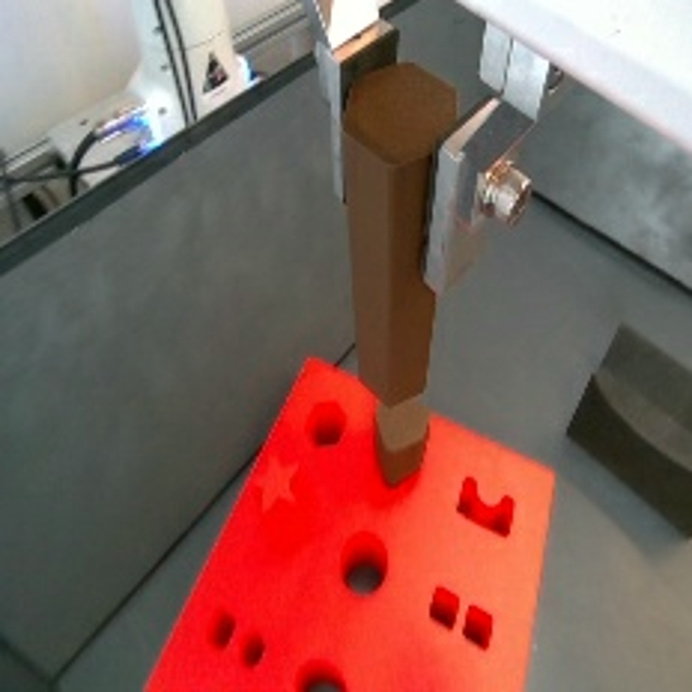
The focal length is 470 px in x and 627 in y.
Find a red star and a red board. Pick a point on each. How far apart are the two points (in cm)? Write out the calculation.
Red star: pixel (275, 484), depth ≈ 32.3 cm
Red board: pixel (323, 574), depth ≈ 34.3 cm
Offset across the image ≈ 6.3 cm
Depth offset = 34.3 - 32.3 = 2.0 cm
Total distance = sqrt(offset across the image^2 + depth offset^2) = sqrt(6.3^2 + 2.0^2) = 6.6 cm
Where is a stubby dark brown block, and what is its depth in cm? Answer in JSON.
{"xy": [395, 117], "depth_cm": 12.3}
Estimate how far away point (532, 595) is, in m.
0.336
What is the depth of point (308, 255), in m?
0.477
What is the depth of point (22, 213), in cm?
69.3
